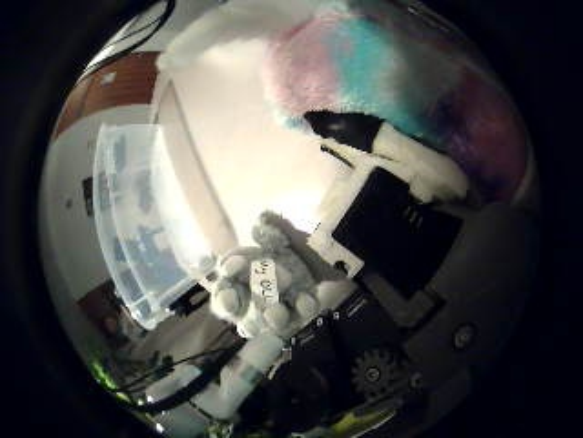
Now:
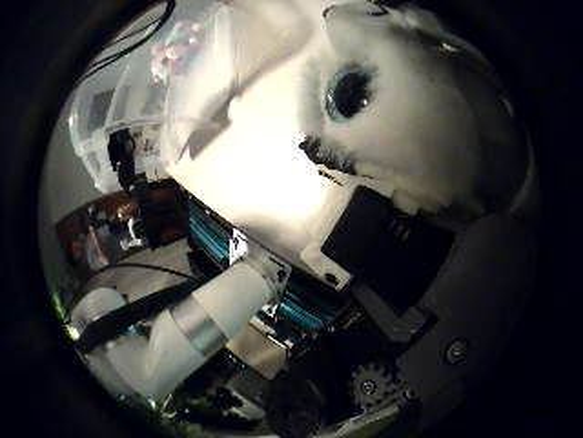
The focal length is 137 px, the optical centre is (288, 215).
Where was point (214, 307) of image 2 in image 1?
[253, 358]
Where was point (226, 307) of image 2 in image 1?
[261, 355]
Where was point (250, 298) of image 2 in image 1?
[271, 349]
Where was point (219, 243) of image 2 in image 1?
hidden
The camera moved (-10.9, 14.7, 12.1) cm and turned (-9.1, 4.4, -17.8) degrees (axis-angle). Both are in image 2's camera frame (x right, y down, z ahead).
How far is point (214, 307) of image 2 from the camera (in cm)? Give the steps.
Same point in image 1: (253, 358)
Lens distortion: too large to triangulate
Depth ≈ 15.1 cm
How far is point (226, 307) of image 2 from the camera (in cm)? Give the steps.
Same point in image 1: (261, 355)
Lens distortion: too large to triangulate
Depth ≈ 16.1 cm
